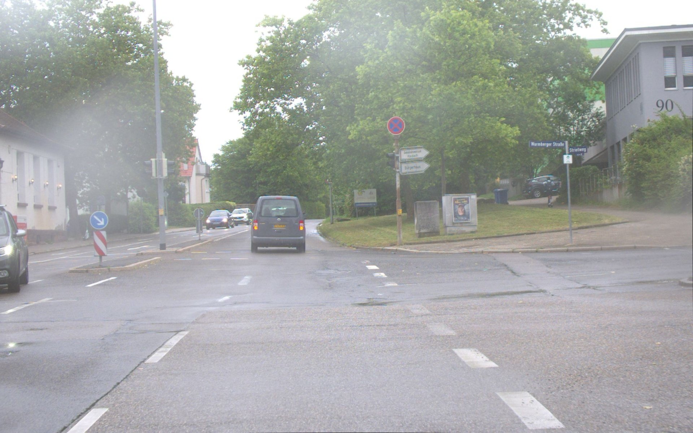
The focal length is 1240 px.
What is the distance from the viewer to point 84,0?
73442mm

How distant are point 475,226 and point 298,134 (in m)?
20.0

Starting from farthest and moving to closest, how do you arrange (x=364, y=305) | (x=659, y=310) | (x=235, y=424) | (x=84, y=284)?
1. (x=84, y=284)
2. (x=364, y=305)
3. (x=659, y=310)
4. (x=235, y=424)

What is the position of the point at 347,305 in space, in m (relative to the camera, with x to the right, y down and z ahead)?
(0.06, 1.47, 19.70)

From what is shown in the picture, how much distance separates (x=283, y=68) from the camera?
60.0m

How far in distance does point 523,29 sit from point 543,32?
1218mm

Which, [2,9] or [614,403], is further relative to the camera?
[2,9]

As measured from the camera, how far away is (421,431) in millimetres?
8545

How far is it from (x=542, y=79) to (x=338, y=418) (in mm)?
64932

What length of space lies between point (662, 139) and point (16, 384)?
147ft

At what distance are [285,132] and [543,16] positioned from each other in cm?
2095

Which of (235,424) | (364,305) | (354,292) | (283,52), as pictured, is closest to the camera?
(235,424)

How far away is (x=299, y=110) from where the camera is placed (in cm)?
6591

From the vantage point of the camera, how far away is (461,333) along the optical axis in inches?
579

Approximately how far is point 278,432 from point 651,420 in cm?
261

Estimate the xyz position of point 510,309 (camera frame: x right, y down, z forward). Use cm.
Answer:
(243, 141, 1807)

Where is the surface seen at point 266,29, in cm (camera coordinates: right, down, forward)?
(-384, -901, 6145)

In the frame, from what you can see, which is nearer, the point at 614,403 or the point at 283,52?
the point at 614,403

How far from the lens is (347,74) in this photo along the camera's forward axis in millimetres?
60305

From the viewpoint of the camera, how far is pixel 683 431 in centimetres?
829

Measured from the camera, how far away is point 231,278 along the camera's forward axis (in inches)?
1085

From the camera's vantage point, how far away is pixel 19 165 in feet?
184

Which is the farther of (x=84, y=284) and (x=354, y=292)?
(x=84, y=284)
